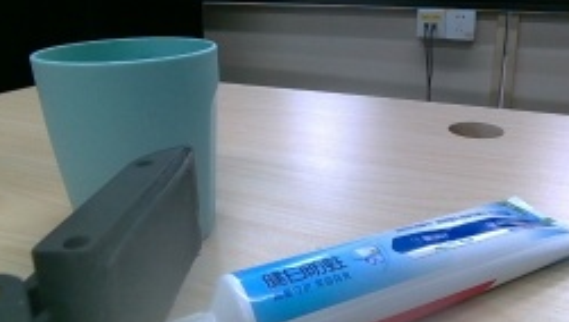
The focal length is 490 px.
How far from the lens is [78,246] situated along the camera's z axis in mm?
72

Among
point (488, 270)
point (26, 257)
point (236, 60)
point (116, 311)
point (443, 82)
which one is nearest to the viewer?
point (116, 311)

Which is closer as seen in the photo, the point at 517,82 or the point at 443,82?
the point at 517,82

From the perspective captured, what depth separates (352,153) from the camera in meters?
0.387

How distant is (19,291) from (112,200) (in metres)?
0.019

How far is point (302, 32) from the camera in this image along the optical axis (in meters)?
1.589

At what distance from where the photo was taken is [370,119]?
471 mm

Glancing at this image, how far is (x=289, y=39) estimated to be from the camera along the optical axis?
162.2cm

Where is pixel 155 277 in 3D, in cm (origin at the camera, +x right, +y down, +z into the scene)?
(-2.1, 1.9, 8.4)

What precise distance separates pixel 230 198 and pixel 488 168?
185 millimetres

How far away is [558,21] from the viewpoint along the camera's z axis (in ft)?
4.085

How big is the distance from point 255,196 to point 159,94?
0.119 meters

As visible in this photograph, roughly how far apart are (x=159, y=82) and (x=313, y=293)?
0.113m

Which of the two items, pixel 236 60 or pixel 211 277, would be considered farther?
pixel 236 60

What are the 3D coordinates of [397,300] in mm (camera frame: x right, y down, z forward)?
(43, 53, 185)

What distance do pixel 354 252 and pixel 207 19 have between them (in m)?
1.663

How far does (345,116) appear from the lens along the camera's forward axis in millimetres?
480

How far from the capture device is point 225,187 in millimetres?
339

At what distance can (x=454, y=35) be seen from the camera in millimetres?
1357

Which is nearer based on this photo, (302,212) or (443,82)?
(302,212)

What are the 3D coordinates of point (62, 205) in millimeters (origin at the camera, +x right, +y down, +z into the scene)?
(-136, 27, 325)

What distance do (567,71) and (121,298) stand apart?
4.875ft

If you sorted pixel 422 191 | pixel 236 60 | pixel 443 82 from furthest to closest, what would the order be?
pixel 236 60, pixel 443 82, pixel 422 191
